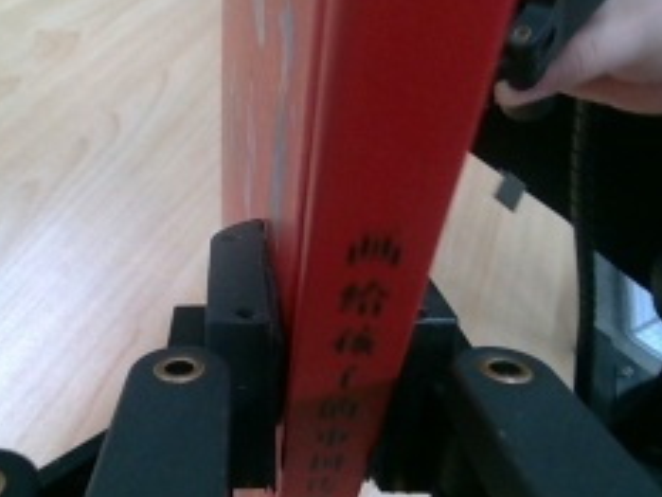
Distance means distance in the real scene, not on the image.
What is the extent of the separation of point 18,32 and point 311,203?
1.305ft

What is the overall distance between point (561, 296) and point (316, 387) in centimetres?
45.5

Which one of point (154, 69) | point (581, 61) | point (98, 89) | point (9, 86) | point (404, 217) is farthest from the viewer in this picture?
point (154, 69)

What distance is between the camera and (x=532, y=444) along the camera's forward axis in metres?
0.06

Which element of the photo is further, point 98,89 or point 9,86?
point 98,89

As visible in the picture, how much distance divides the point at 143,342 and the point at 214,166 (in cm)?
14.2

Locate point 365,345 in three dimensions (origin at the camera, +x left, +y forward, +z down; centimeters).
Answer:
(-0.4, 7.6, 1.2)

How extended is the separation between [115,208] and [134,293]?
2.22 inches

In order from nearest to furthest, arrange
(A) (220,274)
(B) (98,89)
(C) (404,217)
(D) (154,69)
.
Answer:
(C) (404,217) < (A) (220,274) < (B) (98,89) < (D) (154,69)

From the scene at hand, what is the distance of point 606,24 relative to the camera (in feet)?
0.81

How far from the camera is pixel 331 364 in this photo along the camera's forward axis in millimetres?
77

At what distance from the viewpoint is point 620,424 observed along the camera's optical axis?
0.48 meters

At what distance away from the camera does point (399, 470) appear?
0.09 meters

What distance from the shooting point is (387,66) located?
55 millimetres

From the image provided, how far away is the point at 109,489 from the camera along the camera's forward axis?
0.173 feet

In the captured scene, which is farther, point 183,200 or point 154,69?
point 154,69

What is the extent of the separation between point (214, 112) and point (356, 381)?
37.7cm

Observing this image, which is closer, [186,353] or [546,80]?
[186,353]

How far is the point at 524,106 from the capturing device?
0.30 meters

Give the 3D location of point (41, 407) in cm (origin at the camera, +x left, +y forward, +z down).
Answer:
(12.8, 25.5, 7.0)

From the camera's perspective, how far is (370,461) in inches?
3.62

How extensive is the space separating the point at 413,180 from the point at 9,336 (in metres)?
0.26

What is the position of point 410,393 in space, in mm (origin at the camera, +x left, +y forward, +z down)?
(-10, 86, 20)
